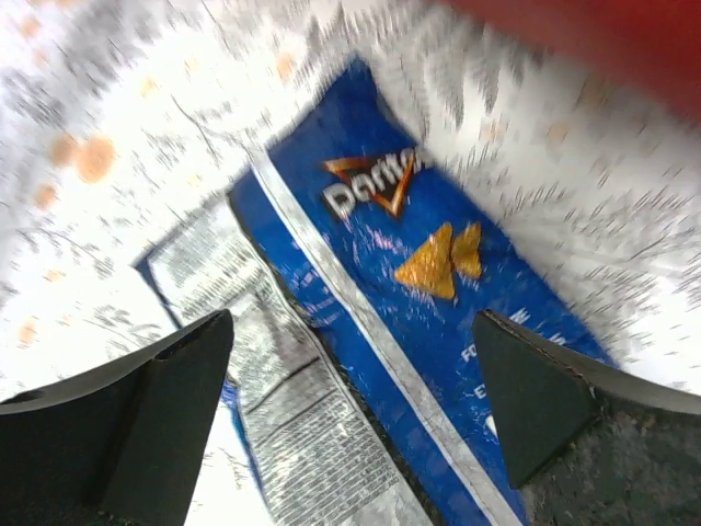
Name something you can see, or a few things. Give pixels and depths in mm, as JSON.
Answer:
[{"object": "blue packet", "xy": [423, 258], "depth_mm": 204}]

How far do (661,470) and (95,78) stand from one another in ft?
1.372

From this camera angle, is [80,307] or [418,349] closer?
[418,349]

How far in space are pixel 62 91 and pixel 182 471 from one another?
37.2 centimetres

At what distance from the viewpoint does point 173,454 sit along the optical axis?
102 millimetres

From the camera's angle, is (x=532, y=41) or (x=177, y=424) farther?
(x=532, y=41)

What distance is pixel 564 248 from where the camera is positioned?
20.4cm

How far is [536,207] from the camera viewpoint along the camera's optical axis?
21.1 centimetres

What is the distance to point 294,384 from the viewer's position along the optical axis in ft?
0.668

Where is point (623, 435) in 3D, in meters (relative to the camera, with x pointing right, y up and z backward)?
(0.042, -0.026, -0.066)

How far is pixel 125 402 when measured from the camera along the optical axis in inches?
3.19

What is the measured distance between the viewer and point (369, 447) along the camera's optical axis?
0.194 metres

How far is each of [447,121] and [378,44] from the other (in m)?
0.070

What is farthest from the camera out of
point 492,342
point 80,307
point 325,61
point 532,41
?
point 80,307

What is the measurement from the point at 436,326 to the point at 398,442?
0.055 meters

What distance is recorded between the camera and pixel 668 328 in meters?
0.184

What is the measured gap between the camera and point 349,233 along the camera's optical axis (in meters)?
0.207

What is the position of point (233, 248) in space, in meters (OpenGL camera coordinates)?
(-0.063, 0.010, -0.223)
